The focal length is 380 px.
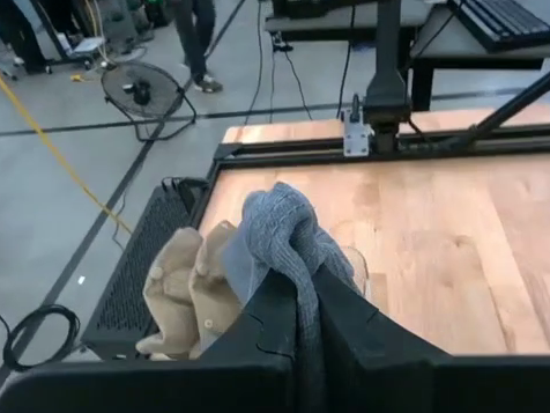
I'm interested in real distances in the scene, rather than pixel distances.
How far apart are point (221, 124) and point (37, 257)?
4.924 ft

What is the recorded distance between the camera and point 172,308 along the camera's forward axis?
41.1 cm

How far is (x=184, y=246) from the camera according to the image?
1.519 ft

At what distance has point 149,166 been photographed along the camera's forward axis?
2.544 metres

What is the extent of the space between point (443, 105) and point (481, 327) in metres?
2.315

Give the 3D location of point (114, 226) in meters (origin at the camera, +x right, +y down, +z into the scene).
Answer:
(-0.924, 0.114, 2.112)

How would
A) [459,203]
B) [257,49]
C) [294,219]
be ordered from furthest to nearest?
[257,49]
[459,203]
[294,219]

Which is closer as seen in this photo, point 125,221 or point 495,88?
point 125,221

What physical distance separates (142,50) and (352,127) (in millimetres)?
4229

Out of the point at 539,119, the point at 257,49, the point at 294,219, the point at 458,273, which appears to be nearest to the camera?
the point at 294,219

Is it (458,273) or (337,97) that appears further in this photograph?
(337,97)

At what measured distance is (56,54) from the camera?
4408 millimetres

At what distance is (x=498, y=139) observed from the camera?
2.531 feet

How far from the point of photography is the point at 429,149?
0.771 meters

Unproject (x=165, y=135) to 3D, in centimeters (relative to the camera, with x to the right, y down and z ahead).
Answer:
(-82.7, -53.2, 279.6)

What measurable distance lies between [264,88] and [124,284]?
2.407m

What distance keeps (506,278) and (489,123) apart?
1.022ft

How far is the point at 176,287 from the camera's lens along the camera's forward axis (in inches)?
17.16

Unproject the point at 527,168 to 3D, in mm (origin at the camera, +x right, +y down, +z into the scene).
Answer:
(470, -71, 715)

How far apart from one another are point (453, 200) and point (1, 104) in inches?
179.22

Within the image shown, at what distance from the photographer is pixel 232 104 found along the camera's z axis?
2.978 m

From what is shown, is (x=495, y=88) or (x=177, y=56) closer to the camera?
(x=495, y=88)

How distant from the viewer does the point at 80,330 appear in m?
1.661
